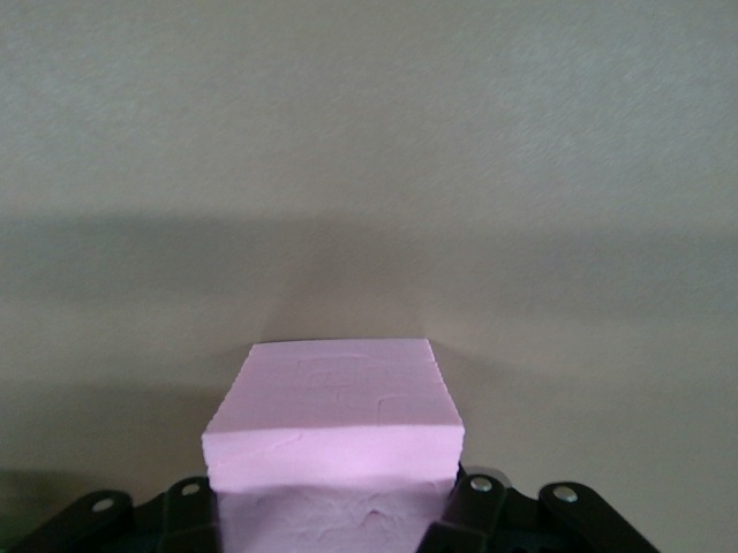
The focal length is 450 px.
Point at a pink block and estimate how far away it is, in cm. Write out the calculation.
Pixel: (334, 437)
Endpoints: (203, 446), (461, 446)
Apparent span = 461 - 203 = 258 px
True span ~ 6.0 cm
Distance from the camera = focal length * true span / apparent span = 450 * 6.0 / 258 = 10.5 cm
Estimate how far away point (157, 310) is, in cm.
15.8
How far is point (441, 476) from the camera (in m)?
0.107
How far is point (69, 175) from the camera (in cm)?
14.8
